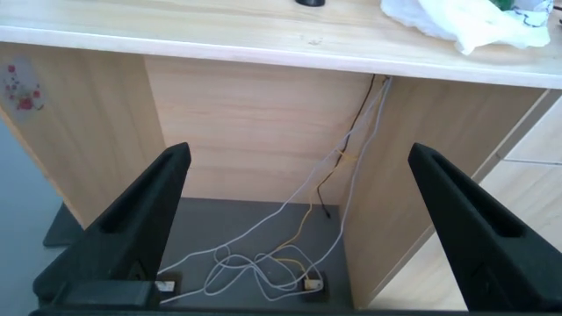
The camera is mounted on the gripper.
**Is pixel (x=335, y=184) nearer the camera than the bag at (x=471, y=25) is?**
No

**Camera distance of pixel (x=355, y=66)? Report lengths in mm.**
Somewhere near 340 millimeters.

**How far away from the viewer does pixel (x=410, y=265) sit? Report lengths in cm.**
74.3 centimeters from the camera.

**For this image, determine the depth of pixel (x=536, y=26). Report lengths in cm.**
The camera is 41.8 centimeters from pixel (x=536, y=26).

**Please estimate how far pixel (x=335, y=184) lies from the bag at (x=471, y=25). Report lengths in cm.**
~91.5 centimeters

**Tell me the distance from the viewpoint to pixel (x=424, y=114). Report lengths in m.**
It's roughly 0.679 meters from the lens.

